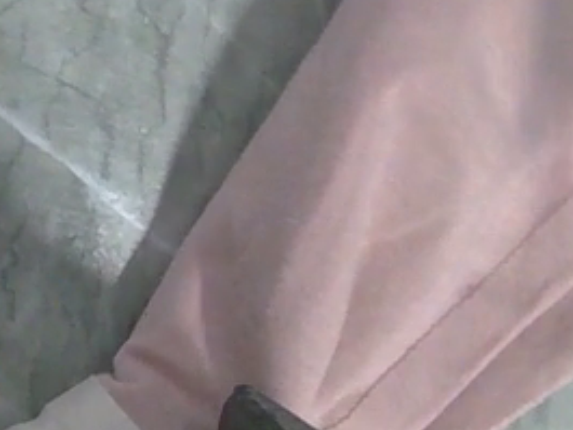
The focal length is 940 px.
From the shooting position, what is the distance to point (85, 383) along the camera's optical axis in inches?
5.96

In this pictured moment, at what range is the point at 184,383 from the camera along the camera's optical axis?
152 millimetres

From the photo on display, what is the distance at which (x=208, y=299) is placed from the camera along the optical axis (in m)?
0.156

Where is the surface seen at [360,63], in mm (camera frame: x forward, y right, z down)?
(165, 11, -25)

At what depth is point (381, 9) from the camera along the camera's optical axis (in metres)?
0.168

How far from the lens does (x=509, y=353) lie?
198mm

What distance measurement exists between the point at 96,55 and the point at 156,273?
0.040 metres

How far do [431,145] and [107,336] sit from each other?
0.065 m

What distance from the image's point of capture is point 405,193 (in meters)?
0.171

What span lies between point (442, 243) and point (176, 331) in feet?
0.169

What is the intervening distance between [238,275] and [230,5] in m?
0.046

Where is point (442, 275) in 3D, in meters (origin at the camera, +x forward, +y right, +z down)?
(0.179, 0.026, 0.011)

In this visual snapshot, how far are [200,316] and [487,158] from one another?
0.059m

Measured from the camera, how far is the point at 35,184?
0.151 m

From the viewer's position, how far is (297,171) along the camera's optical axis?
161mm

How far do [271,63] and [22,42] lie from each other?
0.148 ft

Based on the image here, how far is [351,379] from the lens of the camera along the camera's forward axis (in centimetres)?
17.3

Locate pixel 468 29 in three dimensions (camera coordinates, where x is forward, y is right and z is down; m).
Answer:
(0.174, 0.029, -0.031)
